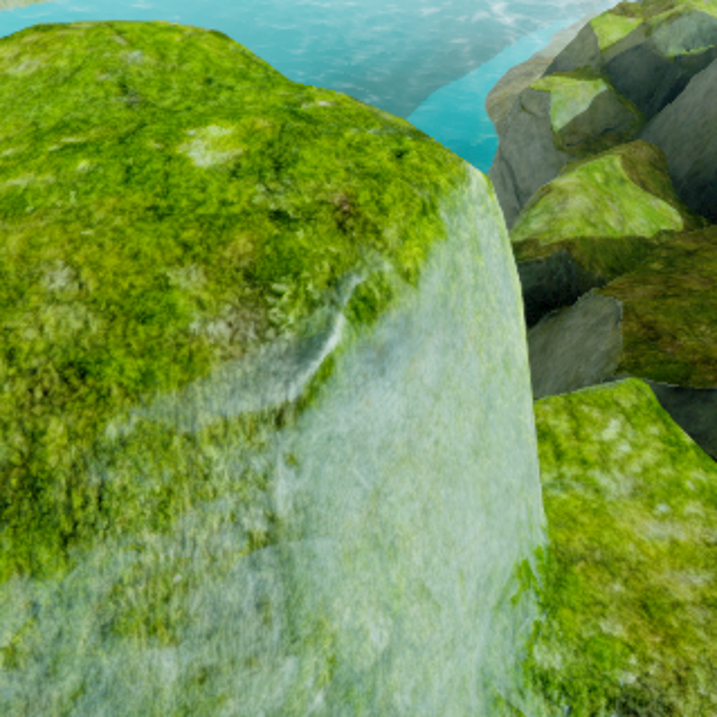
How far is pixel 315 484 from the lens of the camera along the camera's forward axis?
5.29 feet

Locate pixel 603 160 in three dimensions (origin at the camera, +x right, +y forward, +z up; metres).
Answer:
(5.03, 16.73, 4.05)

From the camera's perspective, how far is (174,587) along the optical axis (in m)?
1.45

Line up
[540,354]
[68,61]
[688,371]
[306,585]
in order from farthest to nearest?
[540,354] → [688,371] → [68,61] → [306,585]

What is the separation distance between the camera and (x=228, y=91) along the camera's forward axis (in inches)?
104

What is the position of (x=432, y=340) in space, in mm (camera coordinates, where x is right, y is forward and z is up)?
(186, 1988, 37)

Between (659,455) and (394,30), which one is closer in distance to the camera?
(659,455)

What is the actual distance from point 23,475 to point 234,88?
1758mm

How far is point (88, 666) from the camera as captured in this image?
1400 millimetres

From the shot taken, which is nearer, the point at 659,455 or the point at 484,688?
the point at 484,688

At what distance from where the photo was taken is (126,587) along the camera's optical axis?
1.44 meters

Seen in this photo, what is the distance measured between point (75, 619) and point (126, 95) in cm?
190

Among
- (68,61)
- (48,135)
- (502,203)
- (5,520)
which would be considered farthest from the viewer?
(502,203)

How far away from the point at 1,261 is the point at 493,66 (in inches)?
1504

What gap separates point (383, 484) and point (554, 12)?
200ft

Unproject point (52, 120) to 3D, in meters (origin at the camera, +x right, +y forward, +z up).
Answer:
(-1.05, 2.44, 0.80)

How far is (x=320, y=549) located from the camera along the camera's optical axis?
1.61 m

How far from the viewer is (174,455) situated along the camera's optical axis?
4.81 feet

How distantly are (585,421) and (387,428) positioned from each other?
2.09 meters

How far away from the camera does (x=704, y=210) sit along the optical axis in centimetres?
1722

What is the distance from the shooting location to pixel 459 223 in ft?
6.95

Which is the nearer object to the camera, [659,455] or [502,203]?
[659,455]

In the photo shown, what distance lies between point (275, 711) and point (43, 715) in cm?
51
